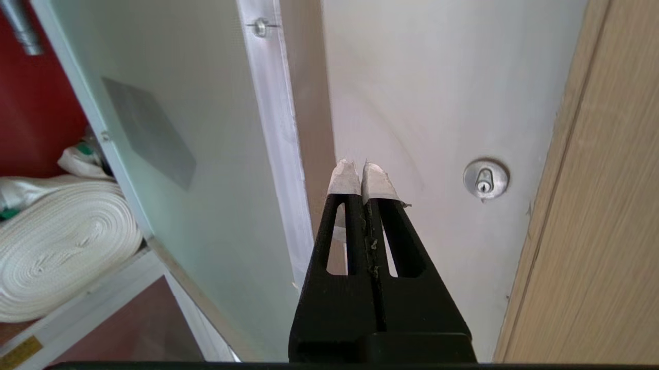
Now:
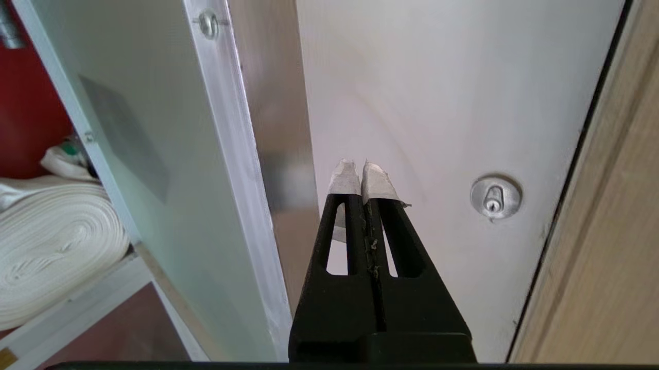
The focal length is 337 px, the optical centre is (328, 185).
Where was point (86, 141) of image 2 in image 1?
[103, 140]
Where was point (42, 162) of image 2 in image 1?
[59, 162]
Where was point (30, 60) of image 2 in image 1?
[49, 65]
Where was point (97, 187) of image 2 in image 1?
[111, 185]
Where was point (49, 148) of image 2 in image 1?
[66, 148]
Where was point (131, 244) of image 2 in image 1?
[143, 239]
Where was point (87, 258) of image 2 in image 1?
[104, 252]
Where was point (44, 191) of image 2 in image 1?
[63, 189]
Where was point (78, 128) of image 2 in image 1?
[95, 128]
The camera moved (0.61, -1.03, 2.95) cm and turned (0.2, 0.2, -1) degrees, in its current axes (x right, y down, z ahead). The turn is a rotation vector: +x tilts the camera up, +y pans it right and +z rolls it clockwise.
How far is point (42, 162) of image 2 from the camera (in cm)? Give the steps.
Match in image 1: (59, 162)
Lens distortion: small
Corrected for the turn = (59, 162) rotated by (-0.2, -0.2, 1) degrees = (58, 158)
Parallax in x = 58 - 42 = 16 px
Pixels from centre = 58 - 328 = -270 px
Depth = (focal length · move right - pixels from centre · move ahead) / parallax = (337 · 0.61 - (-270) · 2.95) / 16 = (205.57 - (-796.5)) / 16 = 1002.07 / 16 = 62.6 cm
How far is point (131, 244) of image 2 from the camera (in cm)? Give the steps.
Match in image 1: (143, 239)
Lens distortion: small
Corrected for the turn = (143, 239) rotated by (-0.2, -0.2, 1) degrees = (140, 237)
Parallax in x = 140 - 131 = 9 px, too small to triangulate
Depth by eye ≈ 70.2 cm
